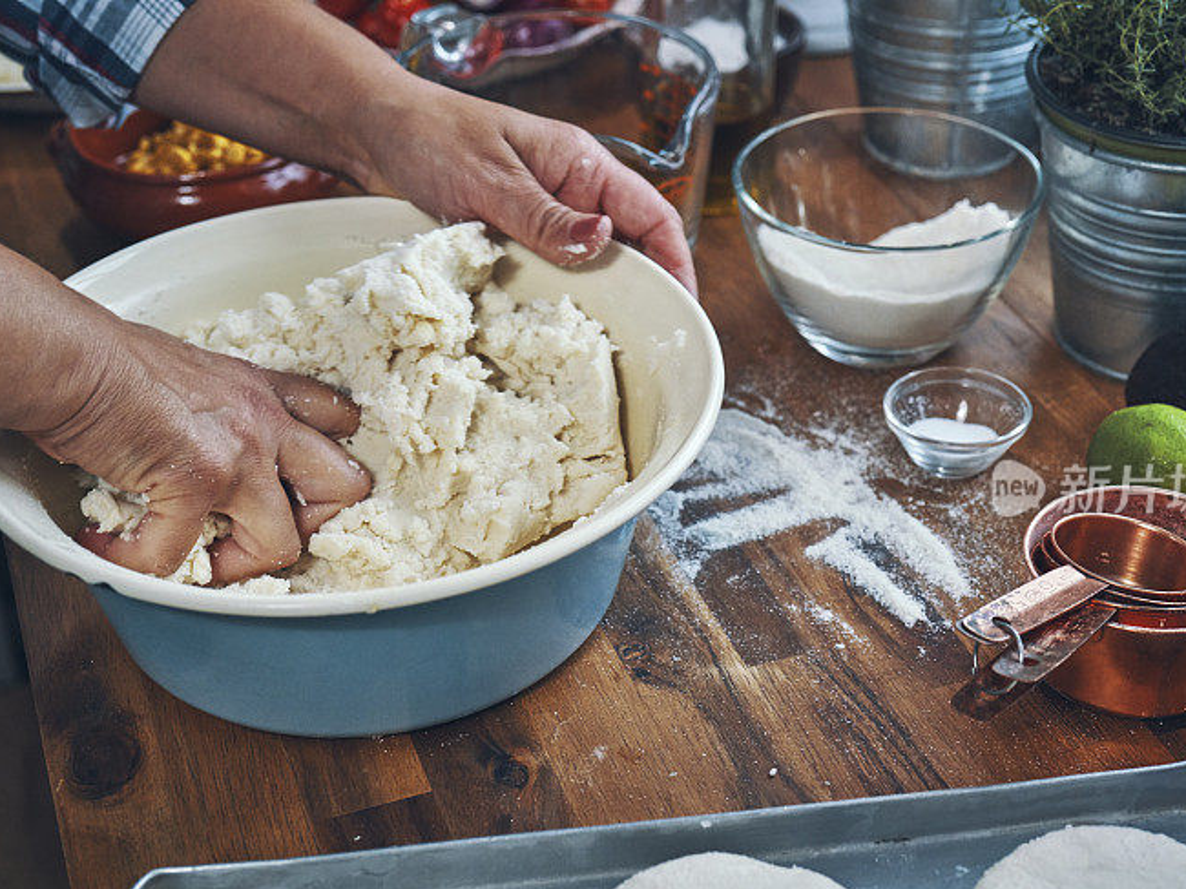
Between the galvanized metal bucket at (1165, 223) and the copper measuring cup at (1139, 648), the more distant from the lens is the galvanized metal bucket.
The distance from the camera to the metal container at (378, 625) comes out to 747 millimetres.
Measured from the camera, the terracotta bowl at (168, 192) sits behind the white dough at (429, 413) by 197 millimetres.
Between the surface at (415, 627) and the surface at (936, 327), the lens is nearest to the surface at (415, 627).
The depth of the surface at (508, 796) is 793 millimetres.
